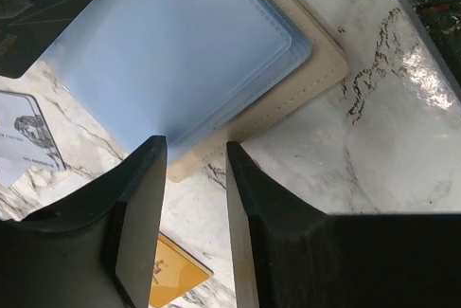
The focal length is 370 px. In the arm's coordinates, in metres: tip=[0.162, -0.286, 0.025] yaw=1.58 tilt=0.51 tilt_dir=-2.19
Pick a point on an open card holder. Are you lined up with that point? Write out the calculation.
Open card holder: at (188, 33)
Where the gripper would land: (201, 139)
Error right in the picture ≈ -0.004 m
Error up in the picture ≈ 0.048 m
Picture right, in the arm's axes = (cos(yaw), sin(yaw)) = (cos(1.58), sin(1.58)) = (-0.009, 1.000)
Picture up, in the arm's axes = (-sin(yaw), cos(yaw)) = (-1.000, -0.009)
Move = error right × picture right + error up × picture up = -0.004 × (-0.009, 1.000) + 0.048 × (-1.000, -0.009) = (-0.048, -0.004) m
Target = tip + move = (0.162, -0.286) + (-0.048, -0.004) = (0.114, -0.290) m
Length of the move = √((-0.048)² + (-0.004)²) = 0.048 m
Lined up (within 0.02 m)? 0.048 ≥ 0.02, so no
